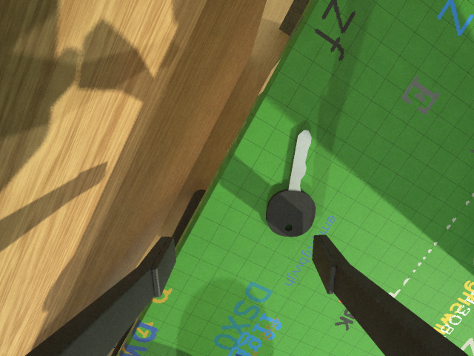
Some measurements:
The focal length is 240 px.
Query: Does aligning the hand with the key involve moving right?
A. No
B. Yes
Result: B. Yes
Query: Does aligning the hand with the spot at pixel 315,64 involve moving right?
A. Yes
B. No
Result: A. Yes
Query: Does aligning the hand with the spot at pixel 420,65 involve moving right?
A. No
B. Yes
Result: B. Yes
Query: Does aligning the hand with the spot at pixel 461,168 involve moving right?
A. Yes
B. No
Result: A. Yes
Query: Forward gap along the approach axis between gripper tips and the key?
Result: 0.8 cm
